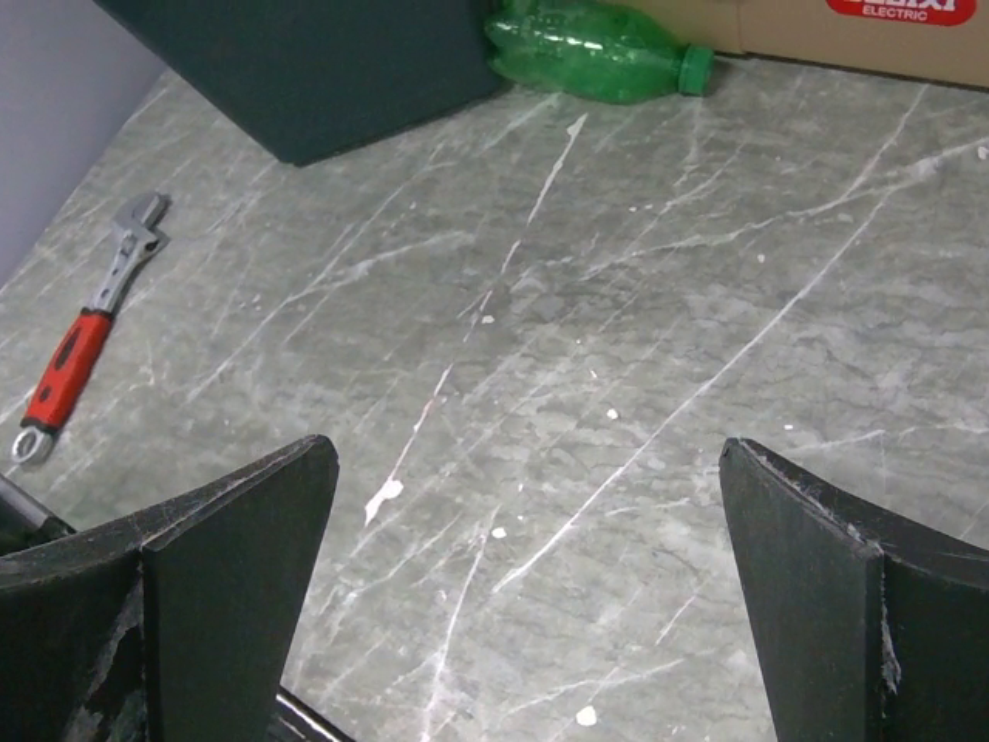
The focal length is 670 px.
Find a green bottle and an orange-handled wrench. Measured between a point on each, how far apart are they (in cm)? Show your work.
Green bottle: pixel (592, 50), depth ≈ 46.2 cm
Orange-handled wrench: pixel (65, 377), depth ≈ 53.6 cm
Offset in the image plane ≈ 47.9 cm
Depth offset = 53.6 − 46.2 = 7.4 cm
Straight-line distance = √(offset in the image plane² + depth offset²) = √(47.9² + 7.4²) = 48.5 cm
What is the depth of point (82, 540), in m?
0.088
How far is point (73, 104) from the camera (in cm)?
66.5
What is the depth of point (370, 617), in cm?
39.0
